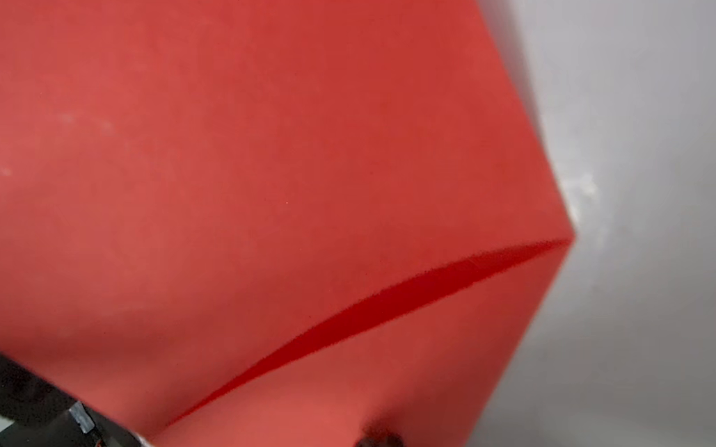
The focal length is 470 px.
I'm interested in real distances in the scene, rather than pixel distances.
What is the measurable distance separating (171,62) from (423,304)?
4.8 cm

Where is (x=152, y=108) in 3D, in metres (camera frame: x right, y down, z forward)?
(-0.024, -0.013, 0.055)

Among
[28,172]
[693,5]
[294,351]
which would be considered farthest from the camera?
[294,351]

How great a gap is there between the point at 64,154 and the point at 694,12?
0.071m

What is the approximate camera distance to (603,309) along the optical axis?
6.2cm

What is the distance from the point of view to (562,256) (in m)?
0.062

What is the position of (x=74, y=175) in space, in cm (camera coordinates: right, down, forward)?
(-3.7, -0.6, 6.2)

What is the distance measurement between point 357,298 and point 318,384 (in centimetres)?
2.2

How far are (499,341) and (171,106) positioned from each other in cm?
5.8

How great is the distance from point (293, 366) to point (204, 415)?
2.7 cm

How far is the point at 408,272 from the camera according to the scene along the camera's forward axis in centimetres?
7.2

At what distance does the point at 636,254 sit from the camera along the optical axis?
55 mm

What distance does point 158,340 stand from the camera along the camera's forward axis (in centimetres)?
9.0

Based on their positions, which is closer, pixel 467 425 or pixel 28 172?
pixel 28 172

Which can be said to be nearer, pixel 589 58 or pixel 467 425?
pixel 589 58

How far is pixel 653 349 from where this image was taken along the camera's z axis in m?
0.060

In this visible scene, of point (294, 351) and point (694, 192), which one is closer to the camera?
point (694, 192)

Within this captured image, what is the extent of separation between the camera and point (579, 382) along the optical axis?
0.070m

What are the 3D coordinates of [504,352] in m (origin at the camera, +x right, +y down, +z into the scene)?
(0.024, 0.019, 0.076)

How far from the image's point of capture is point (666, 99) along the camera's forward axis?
4.4cm

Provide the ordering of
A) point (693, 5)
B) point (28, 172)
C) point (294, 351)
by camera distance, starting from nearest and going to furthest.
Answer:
1. point (693, 5)
2. point (28, 172)
3. point (294, 351)

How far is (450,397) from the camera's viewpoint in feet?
0.280

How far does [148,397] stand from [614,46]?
4.02 inches
